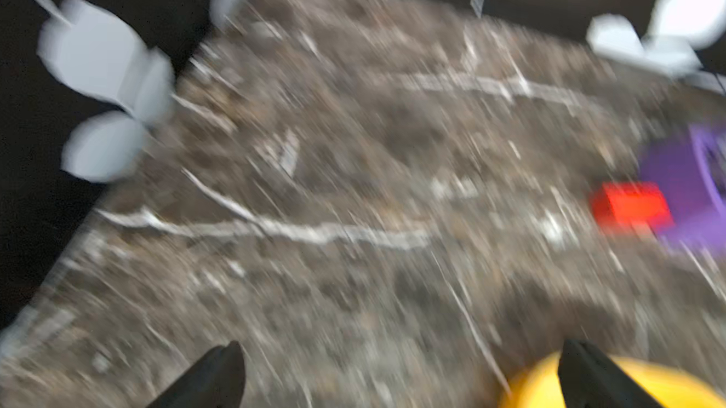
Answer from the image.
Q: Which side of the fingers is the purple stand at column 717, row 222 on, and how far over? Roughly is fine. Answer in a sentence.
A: Lining my fingers up with the purple stand at column 717, row 222 takes a sideways move of 28 cm to the right.
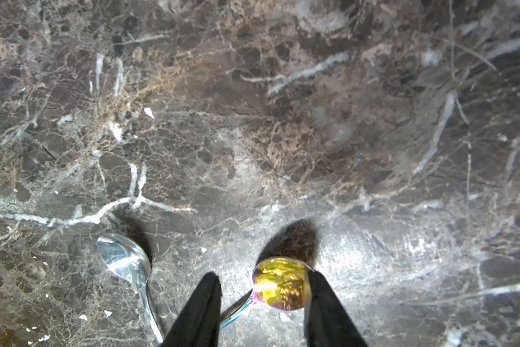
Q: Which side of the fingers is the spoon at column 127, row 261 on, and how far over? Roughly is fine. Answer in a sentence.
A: Lining my fingers up with the spoon at column 127, row 261 takes a sideways move of 10 cm to the left.
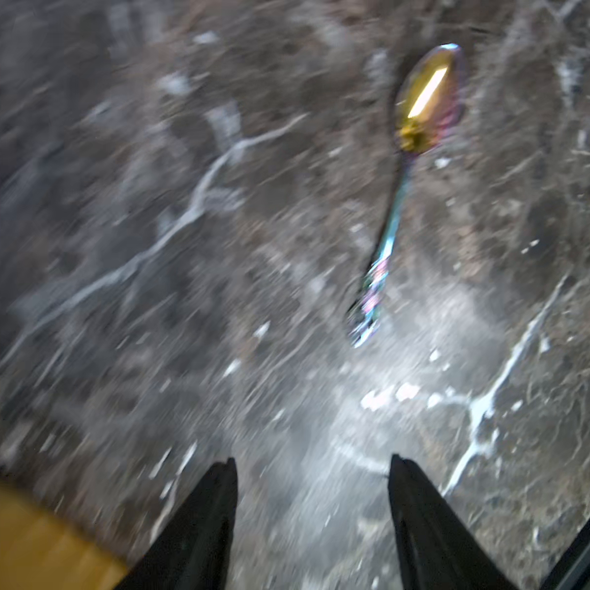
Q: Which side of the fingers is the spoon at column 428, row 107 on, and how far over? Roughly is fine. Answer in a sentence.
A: Lining my fingers up with the spoon at column 428, row 107 takes a sideways move of 7 cm to the right.
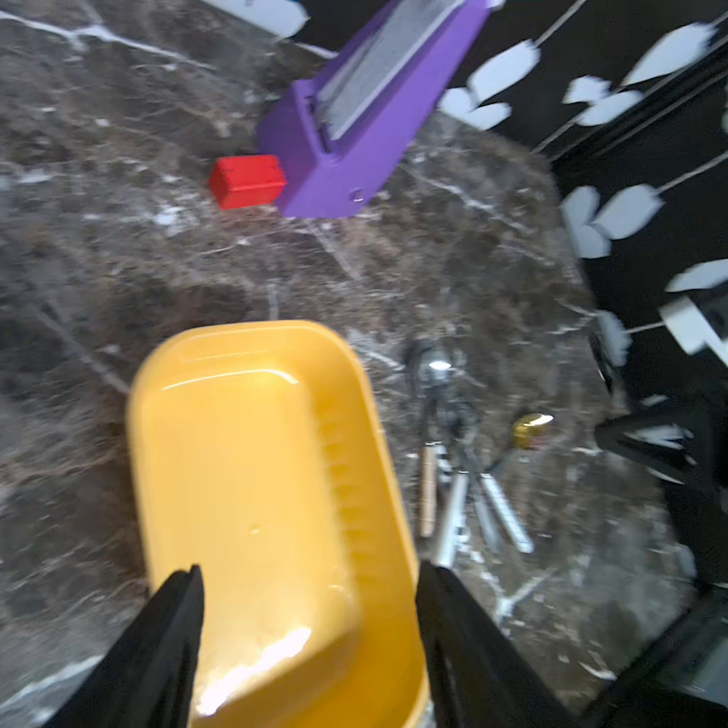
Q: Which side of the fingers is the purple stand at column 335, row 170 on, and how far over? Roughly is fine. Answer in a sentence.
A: Lining my fingers up with the purple stand at column 335, row 170 takes a sideways move of 3 cm to the right.
